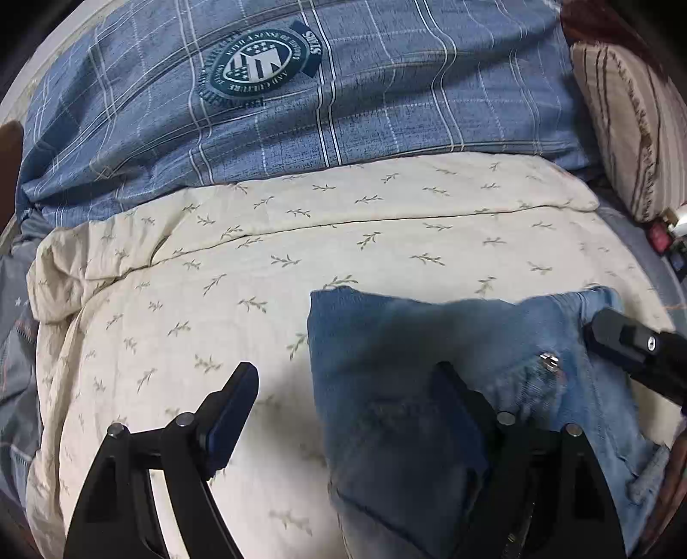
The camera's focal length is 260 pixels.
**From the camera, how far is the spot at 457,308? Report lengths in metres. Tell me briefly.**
From the viewpoint of this photo, the spot at 457,308 is 0.143 m away.

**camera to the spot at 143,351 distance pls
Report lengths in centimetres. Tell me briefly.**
Seen from the camera, the spot at 143,351 lies at a depth of 18.4 cm.

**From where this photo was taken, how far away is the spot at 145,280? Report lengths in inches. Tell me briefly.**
The spot at 145,280 sits 9.4 in from the camera.

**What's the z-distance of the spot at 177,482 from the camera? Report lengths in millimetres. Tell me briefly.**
The depth of the spot at 177,482 is 41 mm.

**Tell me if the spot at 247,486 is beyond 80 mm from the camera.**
yes

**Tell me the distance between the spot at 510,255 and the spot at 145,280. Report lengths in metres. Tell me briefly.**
The 3D distance between the spot at 510,255 and the spot at 145,280 comes to 0.375 m.

